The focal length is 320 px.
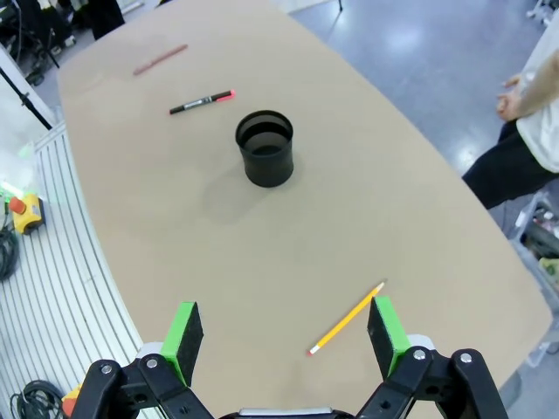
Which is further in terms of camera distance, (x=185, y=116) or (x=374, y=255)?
(x=185, y=116)

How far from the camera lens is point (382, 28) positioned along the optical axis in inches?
79.23

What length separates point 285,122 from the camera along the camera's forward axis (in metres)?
0.454

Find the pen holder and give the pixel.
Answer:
[265, 147]

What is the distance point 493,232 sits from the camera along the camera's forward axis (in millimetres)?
469

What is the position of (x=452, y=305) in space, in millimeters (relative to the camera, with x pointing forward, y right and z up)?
(433, 271, -138)

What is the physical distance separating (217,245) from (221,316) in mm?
110

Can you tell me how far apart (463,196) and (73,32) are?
3.353 m

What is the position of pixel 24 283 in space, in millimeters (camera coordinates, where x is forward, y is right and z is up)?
(609, -654, -168)

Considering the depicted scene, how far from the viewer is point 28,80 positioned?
1947mm

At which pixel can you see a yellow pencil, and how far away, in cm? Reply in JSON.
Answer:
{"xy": [347, 318], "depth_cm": 43.3}

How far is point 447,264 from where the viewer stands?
457 millimetres

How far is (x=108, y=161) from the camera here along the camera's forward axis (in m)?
0.555

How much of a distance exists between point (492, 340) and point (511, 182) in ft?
2.022

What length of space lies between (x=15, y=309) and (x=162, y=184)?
559 millimetres

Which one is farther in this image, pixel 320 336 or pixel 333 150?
pixel 333 150

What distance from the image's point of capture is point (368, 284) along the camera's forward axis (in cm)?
45.5

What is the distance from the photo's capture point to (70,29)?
81.98 inches

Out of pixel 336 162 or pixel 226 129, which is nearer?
pixel 336 162
